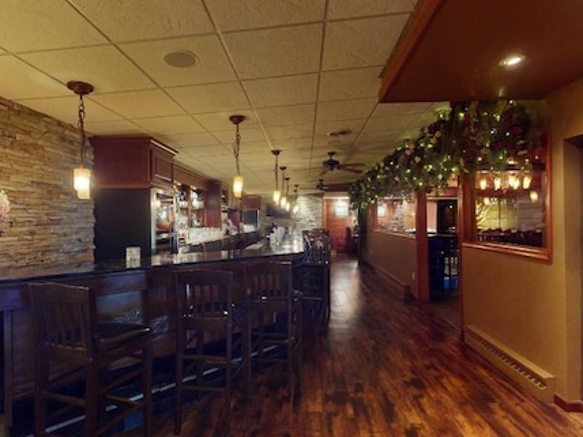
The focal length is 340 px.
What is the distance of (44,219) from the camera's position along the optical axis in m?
3.64

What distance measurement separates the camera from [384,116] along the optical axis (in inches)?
154

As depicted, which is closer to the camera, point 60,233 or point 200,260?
point 200,260

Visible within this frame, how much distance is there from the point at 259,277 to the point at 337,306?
3.07m

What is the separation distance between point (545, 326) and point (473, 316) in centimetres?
108

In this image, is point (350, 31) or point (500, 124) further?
point (500, 124)

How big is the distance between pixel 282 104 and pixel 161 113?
1296 millimetres

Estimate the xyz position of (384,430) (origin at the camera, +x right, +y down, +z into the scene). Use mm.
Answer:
(628, 1430, 2294)

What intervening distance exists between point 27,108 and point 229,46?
96.9 inches

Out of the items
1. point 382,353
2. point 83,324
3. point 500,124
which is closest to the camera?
point 83,324

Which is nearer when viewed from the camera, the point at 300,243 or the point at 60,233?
the point at 60,233

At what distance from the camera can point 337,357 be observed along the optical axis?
11.6ft

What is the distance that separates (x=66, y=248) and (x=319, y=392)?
3255 millimetres

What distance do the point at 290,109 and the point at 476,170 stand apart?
1952 mm

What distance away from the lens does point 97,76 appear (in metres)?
2.73

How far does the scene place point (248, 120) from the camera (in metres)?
3.90

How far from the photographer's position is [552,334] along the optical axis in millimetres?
2666

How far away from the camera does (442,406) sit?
8.47ft

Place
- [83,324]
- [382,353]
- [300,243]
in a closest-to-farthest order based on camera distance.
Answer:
[83,324] → [382,353] → [300,243]

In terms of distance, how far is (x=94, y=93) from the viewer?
306 centimetres

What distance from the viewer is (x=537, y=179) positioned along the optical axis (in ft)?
9.93

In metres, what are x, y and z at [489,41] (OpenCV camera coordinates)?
(1.10, -0.98, 1.93)

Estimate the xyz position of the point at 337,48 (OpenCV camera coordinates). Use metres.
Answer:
(0.31, -1.15, 2.34)
